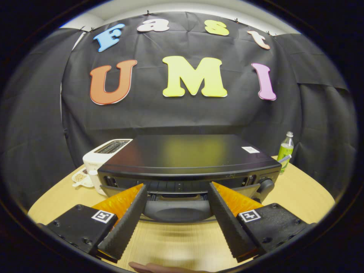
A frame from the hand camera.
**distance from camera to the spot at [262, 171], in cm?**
About 16.2 cm from the camera.

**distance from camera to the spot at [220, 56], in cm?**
Its depth is about 59.4 cm.

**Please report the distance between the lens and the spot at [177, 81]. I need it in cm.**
About 58.7 cm from the camera.

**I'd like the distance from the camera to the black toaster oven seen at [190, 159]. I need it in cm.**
Maybe 20.6 cm.

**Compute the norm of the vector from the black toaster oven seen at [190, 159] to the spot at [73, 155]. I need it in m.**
That's roughly 0.852 m.

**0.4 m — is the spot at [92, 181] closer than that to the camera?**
Yes

